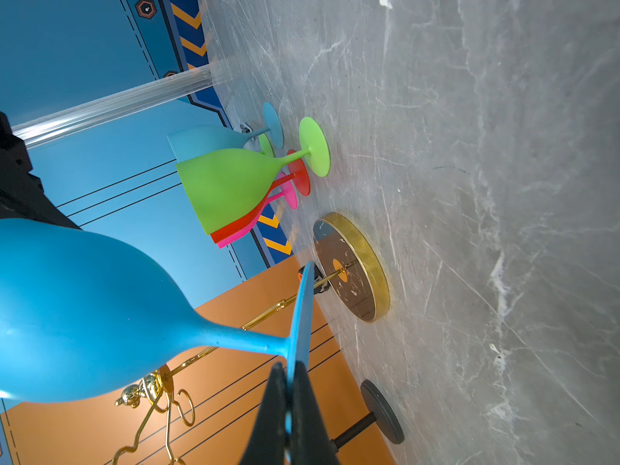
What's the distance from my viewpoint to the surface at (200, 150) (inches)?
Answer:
14.3 inches
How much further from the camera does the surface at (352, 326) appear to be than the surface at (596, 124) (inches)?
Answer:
15.7 inches
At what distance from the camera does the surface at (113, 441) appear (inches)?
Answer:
22.6 inches
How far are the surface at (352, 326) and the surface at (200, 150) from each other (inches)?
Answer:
15.6 inches
